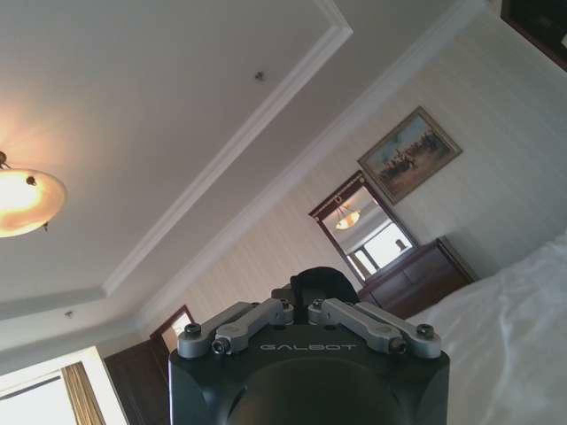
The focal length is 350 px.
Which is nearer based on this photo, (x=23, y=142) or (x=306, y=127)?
(x=23, y=142)

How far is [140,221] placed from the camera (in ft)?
11.408

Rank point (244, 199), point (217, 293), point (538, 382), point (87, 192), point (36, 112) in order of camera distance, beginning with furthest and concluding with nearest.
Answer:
point (217, 293), point (244, 199), point (87, 192), point (36, 112), point (538, 382)

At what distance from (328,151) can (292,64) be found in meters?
1.231

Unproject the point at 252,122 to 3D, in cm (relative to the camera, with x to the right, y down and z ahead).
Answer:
(-23.5, -83.1, 311.7)

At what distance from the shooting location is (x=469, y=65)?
3157 millimetres

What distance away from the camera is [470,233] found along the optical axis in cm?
314.7

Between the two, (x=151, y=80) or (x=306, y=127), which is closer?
(x=151, y=80)

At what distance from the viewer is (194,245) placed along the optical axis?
14.369 feet

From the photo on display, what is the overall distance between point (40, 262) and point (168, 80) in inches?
82.98

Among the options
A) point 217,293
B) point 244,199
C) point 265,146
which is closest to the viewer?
point 265,146

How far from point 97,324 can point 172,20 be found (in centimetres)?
426.4

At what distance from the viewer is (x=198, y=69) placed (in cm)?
233.5

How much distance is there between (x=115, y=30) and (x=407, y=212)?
2837mm

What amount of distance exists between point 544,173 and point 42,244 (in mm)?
4250

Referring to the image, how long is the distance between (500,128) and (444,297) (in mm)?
1570

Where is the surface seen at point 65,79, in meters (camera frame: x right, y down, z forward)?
(-1.166, -0.742, 1.876)

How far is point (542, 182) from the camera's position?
2.877 m

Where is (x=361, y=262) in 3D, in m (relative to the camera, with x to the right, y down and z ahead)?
(0.853, 0.496, 3.619)

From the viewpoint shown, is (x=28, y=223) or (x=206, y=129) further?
(x=206, y=129)

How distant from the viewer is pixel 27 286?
3283 mm

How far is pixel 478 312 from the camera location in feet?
3.085

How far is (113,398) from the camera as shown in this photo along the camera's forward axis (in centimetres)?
437.6
